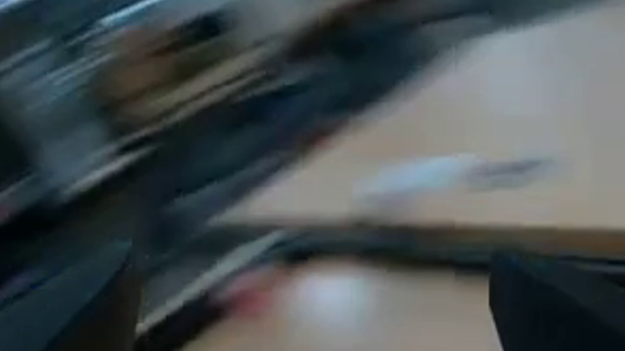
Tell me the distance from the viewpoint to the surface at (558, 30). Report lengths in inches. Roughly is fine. 47 in
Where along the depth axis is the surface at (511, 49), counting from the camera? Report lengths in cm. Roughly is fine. 123 cm
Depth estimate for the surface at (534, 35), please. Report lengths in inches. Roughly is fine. 49 in
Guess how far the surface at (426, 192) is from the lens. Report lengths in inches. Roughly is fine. 31 in
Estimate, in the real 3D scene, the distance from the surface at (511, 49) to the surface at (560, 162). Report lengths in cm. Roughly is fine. 59 cm
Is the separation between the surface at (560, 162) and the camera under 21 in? nope
